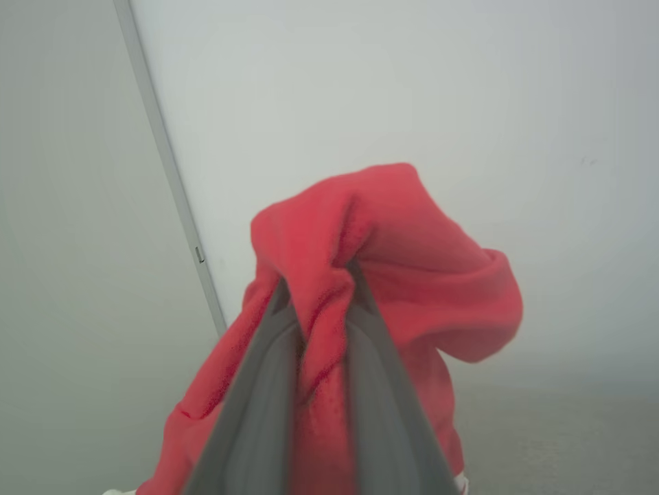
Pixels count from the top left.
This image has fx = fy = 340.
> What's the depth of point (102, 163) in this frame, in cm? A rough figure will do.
53 centimeters
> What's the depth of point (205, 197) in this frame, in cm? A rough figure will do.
67 centimeters
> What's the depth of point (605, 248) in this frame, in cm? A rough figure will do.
45 centimeters
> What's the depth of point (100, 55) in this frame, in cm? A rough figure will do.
52 centimeters
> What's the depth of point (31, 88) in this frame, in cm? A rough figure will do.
46 centimeters
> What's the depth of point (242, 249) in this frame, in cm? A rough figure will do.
69 centimeters
